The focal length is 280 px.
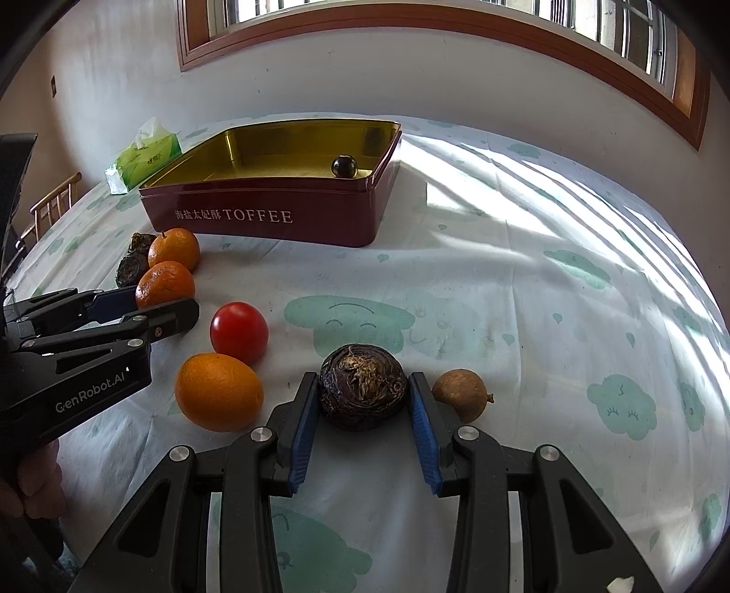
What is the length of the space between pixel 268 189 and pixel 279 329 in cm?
9.6

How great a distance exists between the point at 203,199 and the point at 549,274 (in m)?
0.275

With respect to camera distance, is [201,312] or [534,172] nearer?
[201,312]

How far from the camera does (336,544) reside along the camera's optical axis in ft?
0.274

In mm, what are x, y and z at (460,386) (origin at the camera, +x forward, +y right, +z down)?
(106, 39, 31)

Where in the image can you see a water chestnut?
(363,392)

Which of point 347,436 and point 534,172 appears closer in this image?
point 347,436

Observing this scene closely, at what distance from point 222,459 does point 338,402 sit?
0.161 ft

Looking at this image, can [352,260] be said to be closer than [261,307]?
No

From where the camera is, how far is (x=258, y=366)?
5.34 inches

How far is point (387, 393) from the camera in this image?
0.105m

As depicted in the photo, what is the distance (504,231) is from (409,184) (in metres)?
0.106

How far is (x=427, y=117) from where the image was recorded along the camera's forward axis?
528 mm

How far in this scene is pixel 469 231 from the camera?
209mm

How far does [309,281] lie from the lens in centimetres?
17.3

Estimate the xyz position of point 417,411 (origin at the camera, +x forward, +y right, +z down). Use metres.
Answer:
(0.096, 0.019, 0.037)

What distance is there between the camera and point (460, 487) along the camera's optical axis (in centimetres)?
6.2

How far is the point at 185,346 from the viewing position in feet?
0.463
